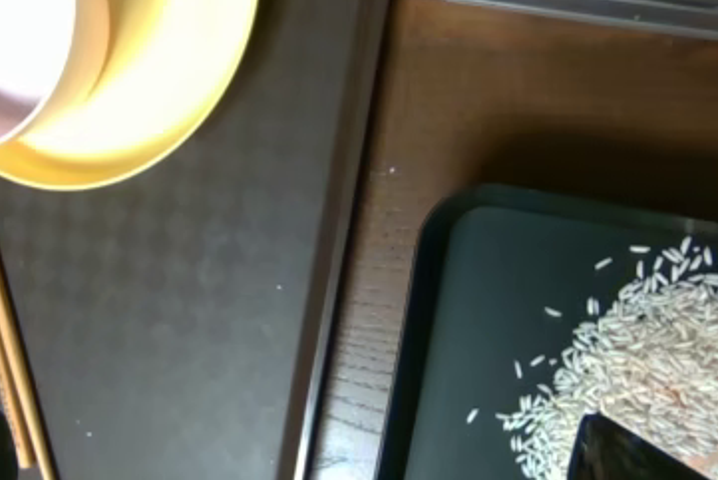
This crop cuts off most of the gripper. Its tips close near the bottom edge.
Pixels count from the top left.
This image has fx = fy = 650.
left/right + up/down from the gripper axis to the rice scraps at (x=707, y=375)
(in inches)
Right 6in, down 3in.

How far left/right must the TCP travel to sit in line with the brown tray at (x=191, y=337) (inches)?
Left 2in.

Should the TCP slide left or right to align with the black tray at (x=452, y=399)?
Right.

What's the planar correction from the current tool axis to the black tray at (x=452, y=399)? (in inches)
Right 3in, down 4in.

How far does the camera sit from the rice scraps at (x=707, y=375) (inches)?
9in.

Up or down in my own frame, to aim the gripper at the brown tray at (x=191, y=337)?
Down.

